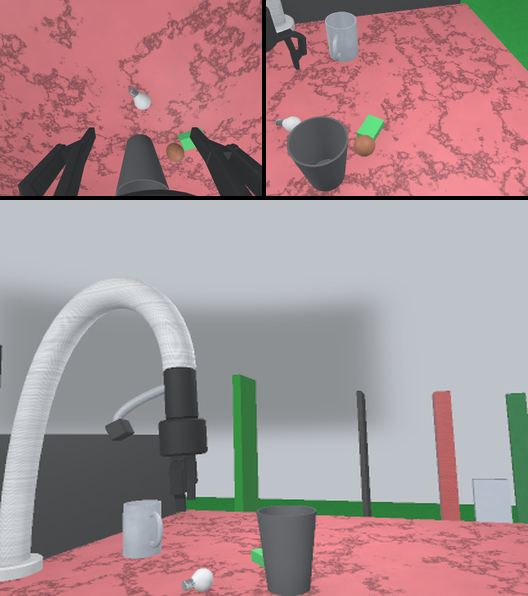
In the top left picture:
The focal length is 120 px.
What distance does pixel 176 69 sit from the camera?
221 mm

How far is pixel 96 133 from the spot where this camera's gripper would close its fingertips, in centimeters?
19.1

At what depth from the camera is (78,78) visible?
0.230m

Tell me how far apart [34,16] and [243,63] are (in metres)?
0.346

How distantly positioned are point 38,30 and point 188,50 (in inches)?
9.60

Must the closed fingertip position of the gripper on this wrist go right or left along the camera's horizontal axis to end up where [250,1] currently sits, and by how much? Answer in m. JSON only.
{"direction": "right", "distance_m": 0.158}

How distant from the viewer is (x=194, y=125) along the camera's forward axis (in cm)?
27.5

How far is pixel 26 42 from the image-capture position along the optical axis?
0.673 feet

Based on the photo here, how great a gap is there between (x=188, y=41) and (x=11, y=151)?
18.74 inches

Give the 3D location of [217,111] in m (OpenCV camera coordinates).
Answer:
(0.180, 0.027, 0.257)

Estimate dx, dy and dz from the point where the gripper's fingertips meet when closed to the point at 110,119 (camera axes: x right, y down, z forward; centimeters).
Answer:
(-5.6, 1.2, 14.4)

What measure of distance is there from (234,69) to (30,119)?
0.418 meters

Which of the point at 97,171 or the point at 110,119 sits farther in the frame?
the point at 97,171

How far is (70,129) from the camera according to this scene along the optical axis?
284 millimetres

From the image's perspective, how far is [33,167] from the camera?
1.132 ft

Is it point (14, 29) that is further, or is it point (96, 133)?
point (96, 133)

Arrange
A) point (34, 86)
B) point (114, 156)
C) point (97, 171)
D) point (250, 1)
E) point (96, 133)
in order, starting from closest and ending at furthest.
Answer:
point (250, 1) < point (34, 86) < point (96, 133) < point (114, 156) < point (97, 171)

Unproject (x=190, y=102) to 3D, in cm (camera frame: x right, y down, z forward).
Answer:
(12.0, 0.9, 25.0)

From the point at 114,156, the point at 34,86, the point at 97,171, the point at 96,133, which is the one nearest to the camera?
the point at 34,86

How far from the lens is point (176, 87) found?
23.6 centimetres

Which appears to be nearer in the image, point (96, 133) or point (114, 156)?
point (96, 133)

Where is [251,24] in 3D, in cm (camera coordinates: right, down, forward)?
(18.2, -11.2, 18.9)

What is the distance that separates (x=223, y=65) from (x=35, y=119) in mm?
387

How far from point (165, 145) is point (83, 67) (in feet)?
0.825

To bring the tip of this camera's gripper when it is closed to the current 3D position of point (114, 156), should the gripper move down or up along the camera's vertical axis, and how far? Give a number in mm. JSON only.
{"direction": "down", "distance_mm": 115}

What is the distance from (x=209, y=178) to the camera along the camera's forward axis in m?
0.356

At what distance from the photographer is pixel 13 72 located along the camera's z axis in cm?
22.7
